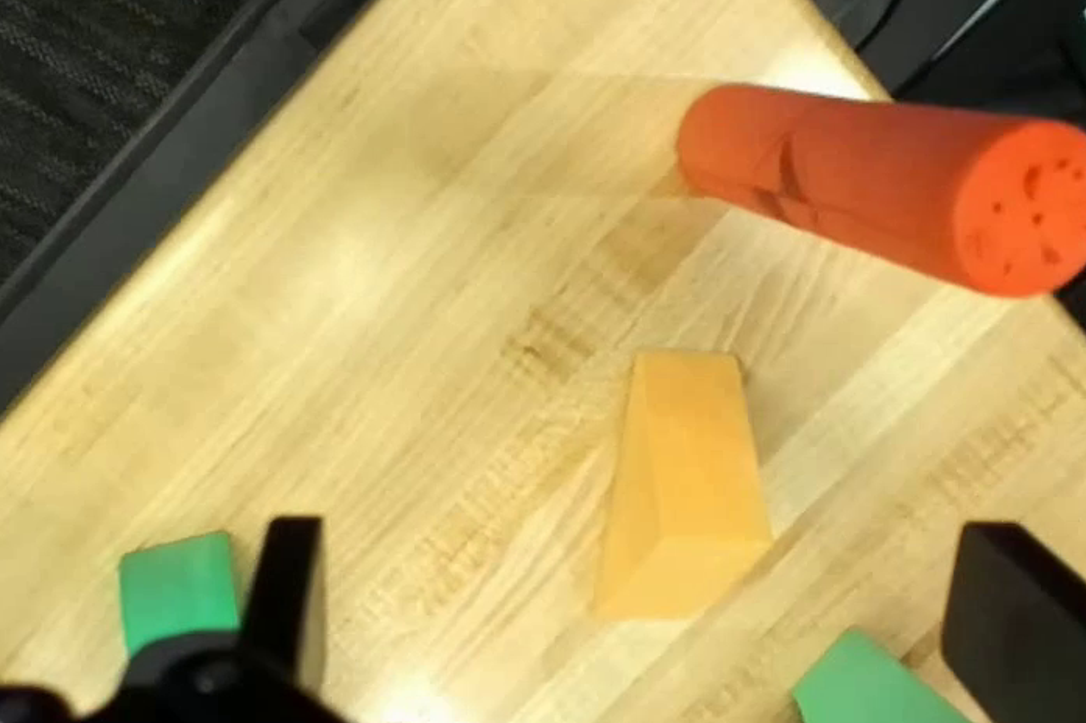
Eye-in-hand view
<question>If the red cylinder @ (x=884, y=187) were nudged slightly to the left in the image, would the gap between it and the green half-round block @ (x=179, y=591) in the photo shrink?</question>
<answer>Yes</answer>
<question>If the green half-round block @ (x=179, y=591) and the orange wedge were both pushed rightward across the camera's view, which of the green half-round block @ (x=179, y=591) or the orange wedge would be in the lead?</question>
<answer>The orange wedge</answer>
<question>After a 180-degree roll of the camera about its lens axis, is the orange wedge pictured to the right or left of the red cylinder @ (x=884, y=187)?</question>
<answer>Right</answer>
